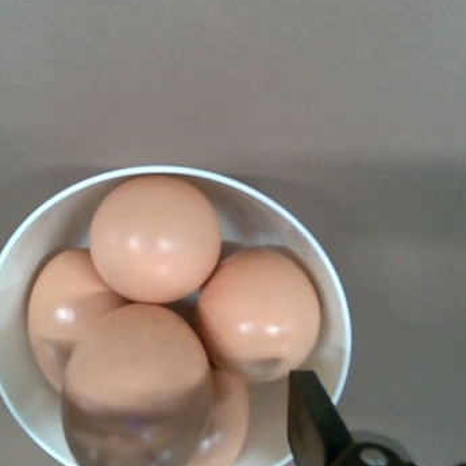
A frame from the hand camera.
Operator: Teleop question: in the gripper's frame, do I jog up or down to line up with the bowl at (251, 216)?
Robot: up
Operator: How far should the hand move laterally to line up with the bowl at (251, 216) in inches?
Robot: 1.5 to the right
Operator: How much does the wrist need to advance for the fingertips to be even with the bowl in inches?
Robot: 0.8
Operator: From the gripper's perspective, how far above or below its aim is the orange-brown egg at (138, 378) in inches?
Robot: 0.5 up
